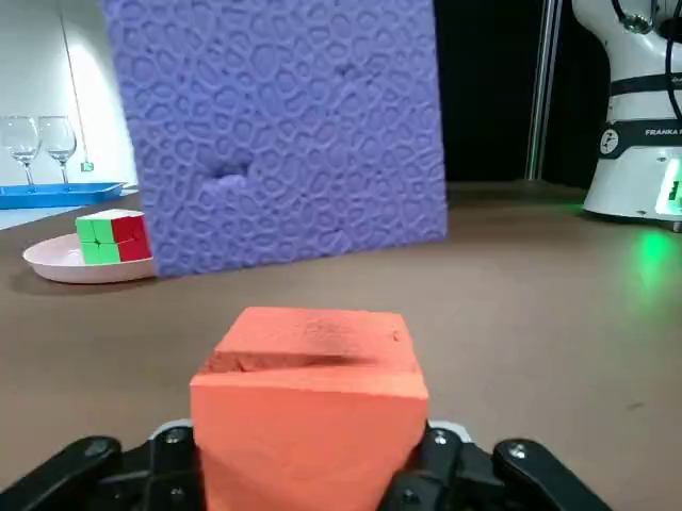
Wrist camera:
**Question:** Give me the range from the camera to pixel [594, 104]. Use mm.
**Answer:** 1036

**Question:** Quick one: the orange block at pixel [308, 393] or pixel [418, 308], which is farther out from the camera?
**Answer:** pixel [418, 308]

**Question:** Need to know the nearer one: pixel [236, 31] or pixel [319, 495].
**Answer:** pixel [236, 31]

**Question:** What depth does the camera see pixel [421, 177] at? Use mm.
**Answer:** 89

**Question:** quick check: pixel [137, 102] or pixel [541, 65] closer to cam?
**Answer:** pixel [137, 102]

